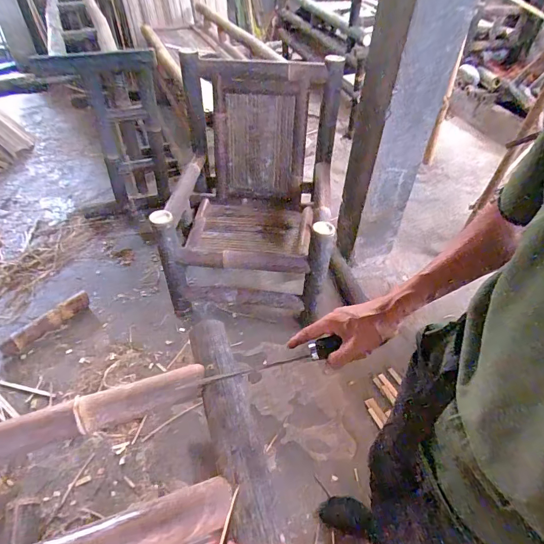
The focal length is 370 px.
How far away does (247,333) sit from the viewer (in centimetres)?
149.4

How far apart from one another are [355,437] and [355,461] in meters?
0.075

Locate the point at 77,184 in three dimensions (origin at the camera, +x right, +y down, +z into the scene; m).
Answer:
(-1.122, -0.505, 2.129)

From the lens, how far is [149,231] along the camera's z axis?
1885mm

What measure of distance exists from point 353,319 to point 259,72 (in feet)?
4.186

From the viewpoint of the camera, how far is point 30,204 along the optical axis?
2025mm

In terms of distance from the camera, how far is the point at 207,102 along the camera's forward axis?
1.794 metres

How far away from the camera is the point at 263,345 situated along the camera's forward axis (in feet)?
4.895

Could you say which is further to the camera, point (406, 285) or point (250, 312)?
point (250, 312)

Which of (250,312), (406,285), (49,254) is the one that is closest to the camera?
(406,285)

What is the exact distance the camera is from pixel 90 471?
111.9 centimetres

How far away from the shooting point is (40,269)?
66.16 inches

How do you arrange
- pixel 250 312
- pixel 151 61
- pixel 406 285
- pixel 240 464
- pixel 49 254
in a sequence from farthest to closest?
1. pixel 151 61
2. pixel 49 254
3. pixel 250 312
4. pixel 240 464
5. pixel 406 285

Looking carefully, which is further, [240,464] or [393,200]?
[393,200]

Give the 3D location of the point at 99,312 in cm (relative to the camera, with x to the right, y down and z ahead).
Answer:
(-70.9, 16.8, 152.1)

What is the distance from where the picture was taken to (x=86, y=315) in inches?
58.96

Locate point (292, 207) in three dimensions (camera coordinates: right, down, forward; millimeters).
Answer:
(93, -290, 1647)

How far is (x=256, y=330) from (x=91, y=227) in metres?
1.056

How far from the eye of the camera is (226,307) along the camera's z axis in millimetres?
1555

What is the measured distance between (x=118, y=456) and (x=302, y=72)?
4.751 feet

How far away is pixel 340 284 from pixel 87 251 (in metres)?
1.239

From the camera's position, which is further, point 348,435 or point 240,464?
point 348,435

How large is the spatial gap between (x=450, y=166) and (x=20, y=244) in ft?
8.287
